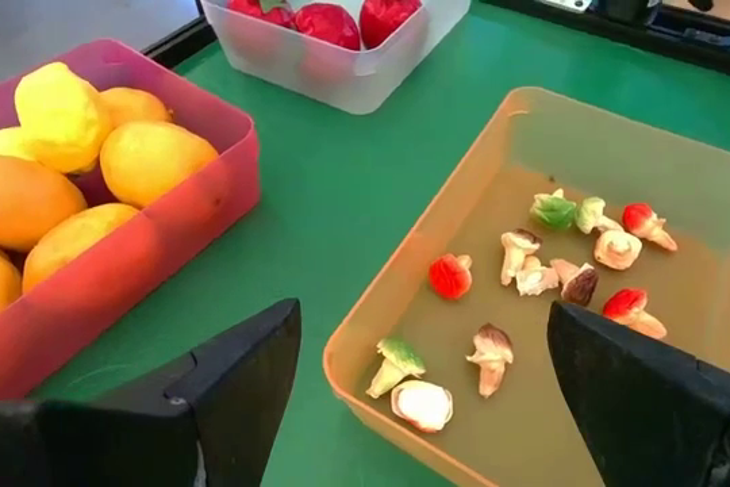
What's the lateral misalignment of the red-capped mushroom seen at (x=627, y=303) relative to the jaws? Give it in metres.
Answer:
right by 0.144 m
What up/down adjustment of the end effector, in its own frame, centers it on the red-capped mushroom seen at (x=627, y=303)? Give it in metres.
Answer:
down by 0.067 m
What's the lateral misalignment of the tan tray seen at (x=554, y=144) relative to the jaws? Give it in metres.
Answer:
right by 0.124 m
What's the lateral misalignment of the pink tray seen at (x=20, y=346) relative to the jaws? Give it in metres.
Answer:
left by 0.197 m
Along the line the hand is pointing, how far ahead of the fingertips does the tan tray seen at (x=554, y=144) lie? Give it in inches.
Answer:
9.3 in
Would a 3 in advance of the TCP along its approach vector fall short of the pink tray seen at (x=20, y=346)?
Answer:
yes
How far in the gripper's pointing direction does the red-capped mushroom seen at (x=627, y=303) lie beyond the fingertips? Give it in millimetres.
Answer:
141 mm
